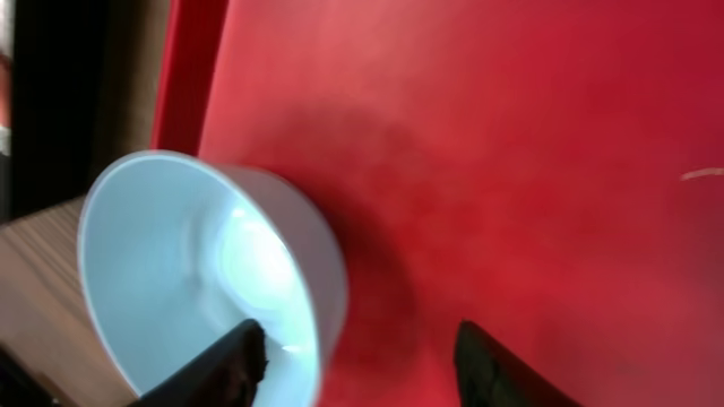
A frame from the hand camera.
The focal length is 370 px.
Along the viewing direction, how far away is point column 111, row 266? 151 mm
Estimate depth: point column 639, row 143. 109 mm
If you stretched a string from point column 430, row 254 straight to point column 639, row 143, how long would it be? 76 mm
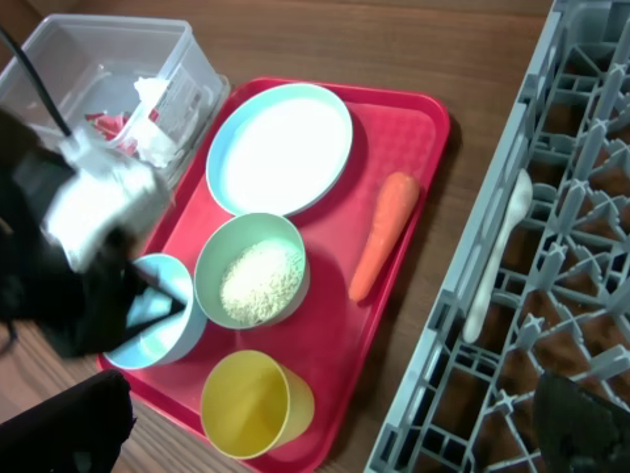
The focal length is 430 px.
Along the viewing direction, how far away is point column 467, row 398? 338 mm
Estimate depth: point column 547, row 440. 87 mm
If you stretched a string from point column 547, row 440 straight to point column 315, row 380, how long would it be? 320 mm
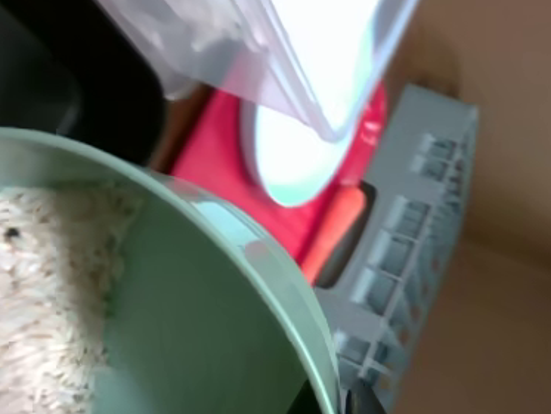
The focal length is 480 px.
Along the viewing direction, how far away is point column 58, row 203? 136 mm
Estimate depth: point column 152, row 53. 243 mm
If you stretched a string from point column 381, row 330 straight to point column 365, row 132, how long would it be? 234 mm
